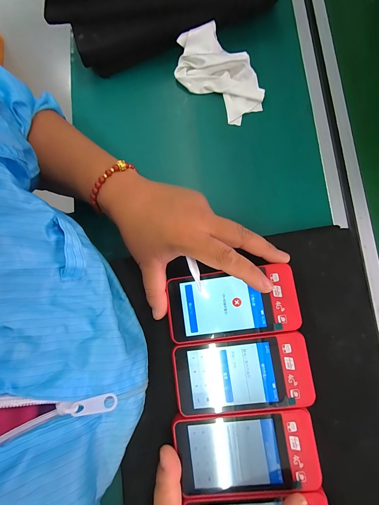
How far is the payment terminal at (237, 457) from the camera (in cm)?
21.3
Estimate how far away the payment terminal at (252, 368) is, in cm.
22.4
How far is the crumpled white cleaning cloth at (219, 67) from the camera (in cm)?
30.9
